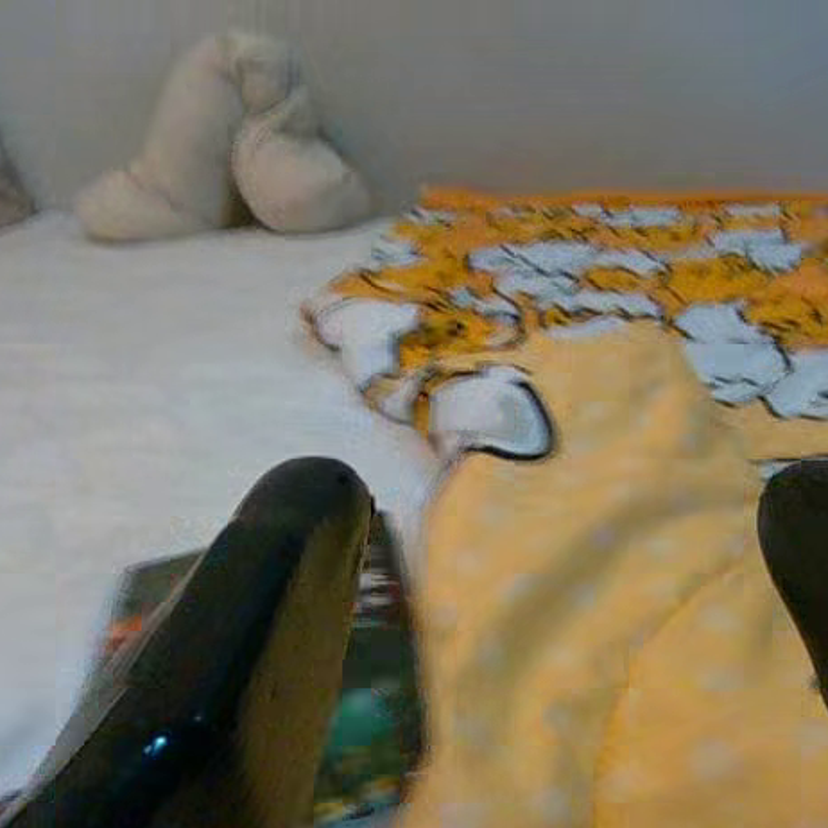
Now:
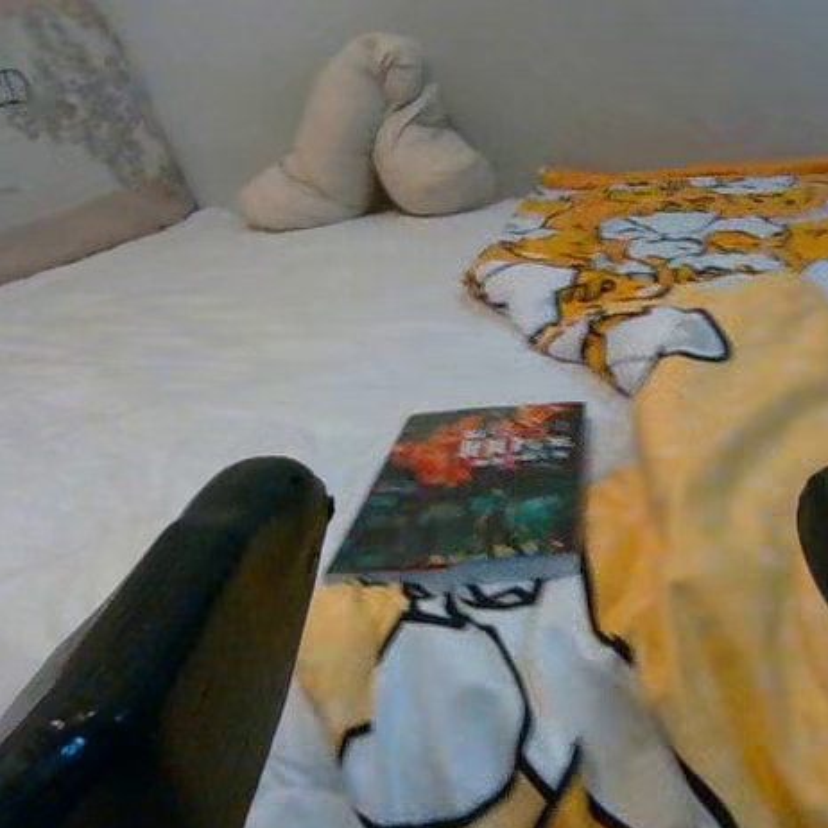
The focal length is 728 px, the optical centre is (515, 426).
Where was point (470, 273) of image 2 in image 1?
[307, 308]
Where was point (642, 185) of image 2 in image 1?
[526, 211]
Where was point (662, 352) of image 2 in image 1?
[467, 445]
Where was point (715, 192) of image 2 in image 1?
[600, 223]
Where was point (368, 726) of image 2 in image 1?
out of view
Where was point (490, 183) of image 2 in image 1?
[363, 200]
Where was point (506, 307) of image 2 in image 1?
[340, 351]
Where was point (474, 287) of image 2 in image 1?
[310, 324]
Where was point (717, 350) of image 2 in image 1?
[537, 442]
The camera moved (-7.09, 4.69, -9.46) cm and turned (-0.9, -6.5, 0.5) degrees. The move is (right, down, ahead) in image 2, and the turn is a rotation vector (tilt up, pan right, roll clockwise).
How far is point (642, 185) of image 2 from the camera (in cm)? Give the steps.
Match in image 1: (526, 211)
Lens distortion: small
With the camera's turn undone = (526, 211) rotated by (0.9, 6.5, -0.5) degrees = (607, 196)
Disparity in x = 607 - 642 = -35 px
Pixels from centre = 607 - 515 = 92 px
Depth = (focal length * move right - pixels from centre * move ahead) / disparity = (728 * (-7.09) - 92 * (-9.46)) / (-35) = (-5161.52 - (-870.32)) / (-35) = -4291.2 / (-35) = 122.6 cm
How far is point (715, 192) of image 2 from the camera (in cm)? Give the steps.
Match in image 1: (600, 223)
Lens distortion: small
With the camera's turn undone = (600, 223) rotated by (0.9, 6.5, -0.5) degrees = (684, 205)
Disparity in x = 684 - 715 = -31 px
Pixels from centre = 684 - 515 = 169 px
Depth = (focal length * move right - pixels from centre * move ahead) / disparity = (728 * (-7.09) - 169 * (-9.46)) / (-31) = (-5161.52 - (-1598.74)) / (-31) = -3562.78 / (-31) = 114.9 cm
